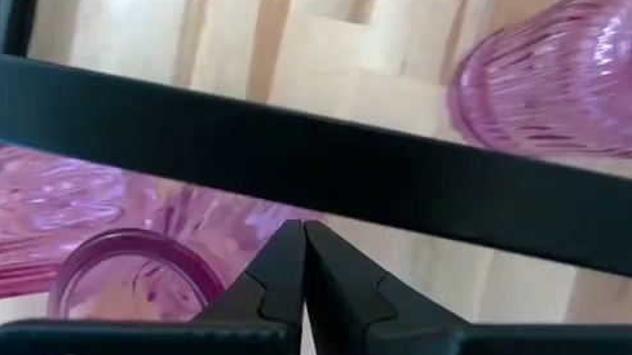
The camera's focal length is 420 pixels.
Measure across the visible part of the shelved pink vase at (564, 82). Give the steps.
Real span ~ 5.3 cm
Endpoints: (564, 0), (564, 154)
Apparent span = 154 - 0 = 154 px
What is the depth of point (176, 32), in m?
0.228
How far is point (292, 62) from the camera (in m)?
0.224
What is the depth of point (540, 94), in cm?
14.0
